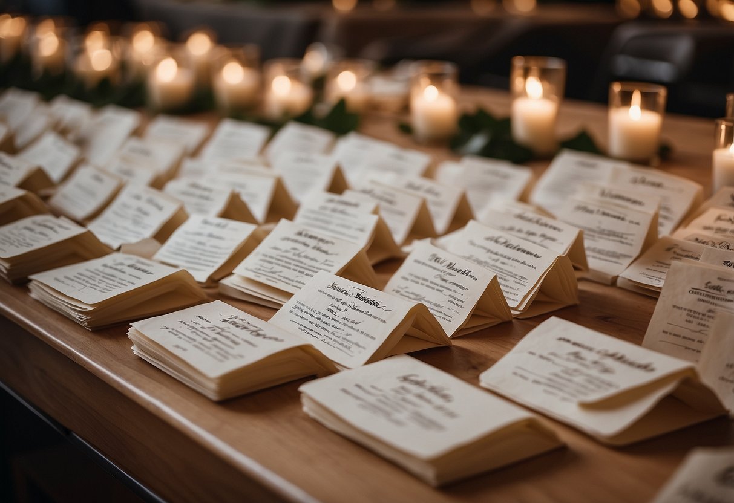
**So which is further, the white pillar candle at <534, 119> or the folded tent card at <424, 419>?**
The white pillar candle.

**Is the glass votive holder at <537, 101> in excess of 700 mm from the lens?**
Yes.

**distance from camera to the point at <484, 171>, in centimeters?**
87 cm.

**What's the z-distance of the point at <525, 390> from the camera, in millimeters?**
624 mm.

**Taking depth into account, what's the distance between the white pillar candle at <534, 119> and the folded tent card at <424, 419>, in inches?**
16 in.

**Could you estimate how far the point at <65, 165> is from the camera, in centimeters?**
95 cm.

